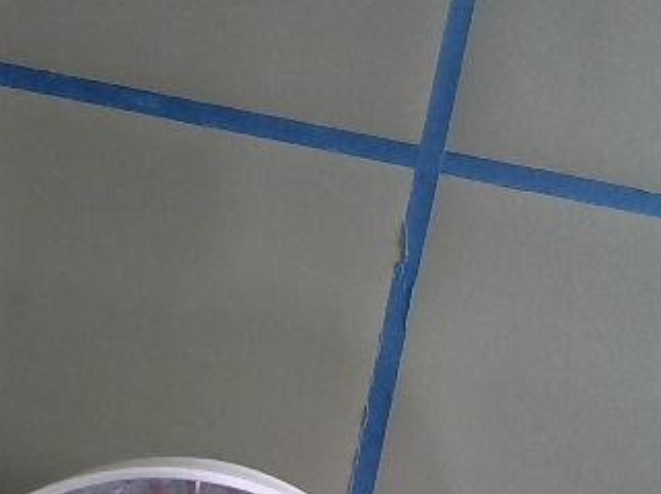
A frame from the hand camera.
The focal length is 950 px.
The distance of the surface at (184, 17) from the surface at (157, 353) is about 14.3 centimeters.
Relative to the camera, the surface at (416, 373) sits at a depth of 41.1 centimeters.
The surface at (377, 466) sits 41.4 centimeters from the camera.
